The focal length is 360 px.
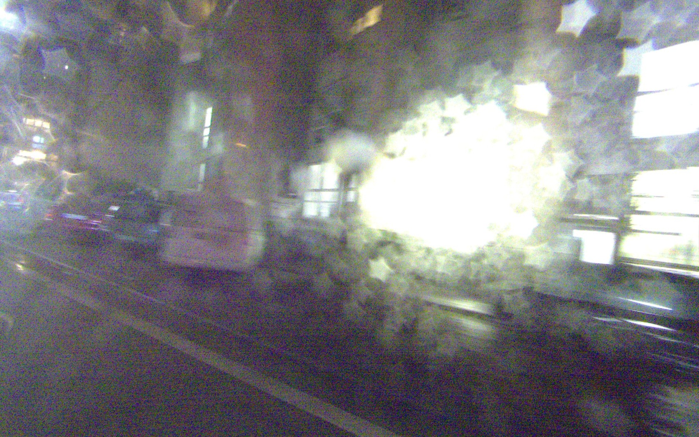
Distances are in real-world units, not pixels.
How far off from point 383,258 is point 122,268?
23.4 feet

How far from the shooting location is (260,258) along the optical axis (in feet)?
24.0

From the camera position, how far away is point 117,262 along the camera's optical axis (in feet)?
27.8

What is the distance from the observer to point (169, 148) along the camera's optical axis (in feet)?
89.3

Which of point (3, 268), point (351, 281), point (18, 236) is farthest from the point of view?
point (18, 236)

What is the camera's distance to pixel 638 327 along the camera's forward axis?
349 centimetres

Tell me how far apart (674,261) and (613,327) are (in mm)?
9774

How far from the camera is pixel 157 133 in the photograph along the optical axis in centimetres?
3293

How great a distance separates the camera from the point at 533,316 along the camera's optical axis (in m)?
4.76

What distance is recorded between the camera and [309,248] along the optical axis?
44.2ft

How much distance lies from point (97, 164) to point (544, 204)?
34070mm

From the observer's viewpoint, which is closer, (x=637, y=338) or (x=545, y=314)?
(x=637, y=338)

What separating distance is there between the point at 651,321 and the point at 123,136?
1468 inches

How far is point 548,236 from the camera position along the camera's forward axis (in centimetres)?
1237

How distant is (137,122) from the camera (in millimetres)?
32065

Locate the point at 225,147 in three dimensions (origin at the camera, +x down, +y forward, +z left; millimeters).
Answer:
(-4103, 18934, 6619)

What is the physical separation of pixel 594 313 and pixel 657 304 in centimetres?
57

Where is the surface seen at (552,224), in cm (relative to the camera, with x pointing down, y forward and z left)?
(-12, 1247, -700)

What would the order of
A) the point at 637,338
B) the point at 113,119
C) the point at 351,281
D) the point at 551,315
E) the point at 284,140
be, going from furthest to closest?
1. the point at 113,119
2. the point at 284,140
3. the point at 351,281
4. the point at 551,315
5. the point at 637,338

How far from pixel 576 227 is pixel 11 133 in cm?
4882

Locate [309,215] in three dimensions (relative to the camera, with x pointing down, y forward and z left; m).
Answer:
(-0.65, 19.37, 2.22)

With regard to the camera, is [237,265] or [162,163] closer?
[237,265]
